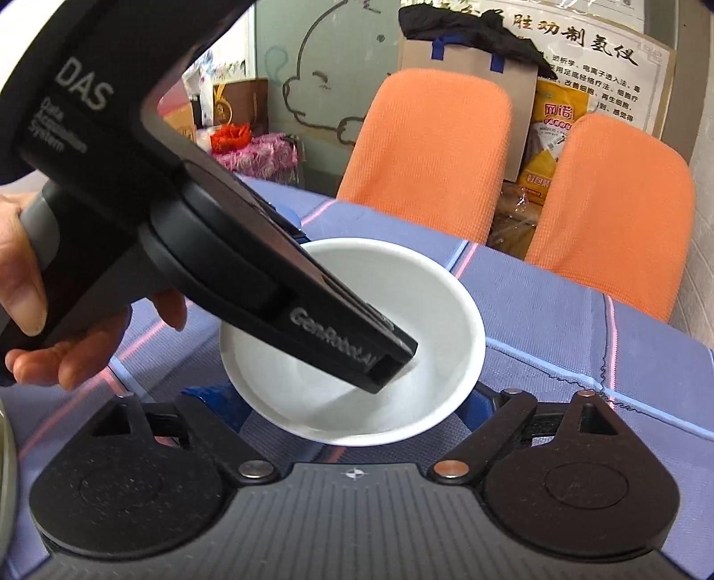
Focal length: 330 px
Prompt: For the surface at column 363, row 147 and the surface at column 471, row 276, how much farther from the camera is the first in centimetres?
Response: 49.6 cm

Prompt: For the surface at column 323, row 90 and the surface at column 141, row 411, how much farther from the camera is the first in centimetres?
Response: 123.3 cm

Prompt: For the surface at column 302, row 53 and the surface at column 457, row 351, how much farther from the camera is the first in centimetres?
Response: 110.6 cm

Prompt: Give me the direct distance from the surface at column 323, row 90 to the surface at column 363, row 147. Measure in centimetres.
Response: 77.8 cm

